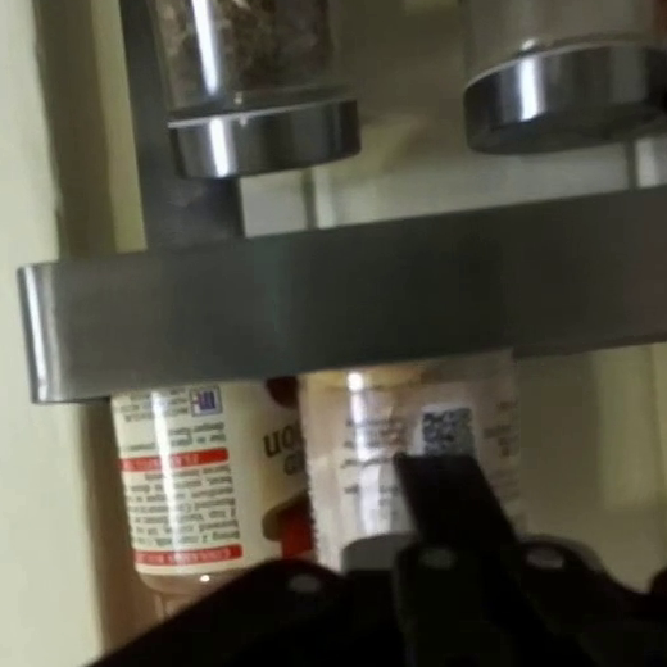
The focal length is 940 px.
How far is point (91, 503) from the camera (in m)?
0.229
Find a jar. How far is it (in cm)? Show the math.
Location: (245, 8)
Edges: (162, 69), (337, 44)
Span in the image = √((337 - 162)² + (69 - 44)²) = 177 px
Physical span ≈ 3.9 cm
Distance from the camera = focal length · physical span / span in the image = 940 · 3.9 / 177 = 20.7 cm
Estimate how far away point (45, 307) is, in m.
0.164
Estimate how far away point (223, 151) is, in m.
0.205
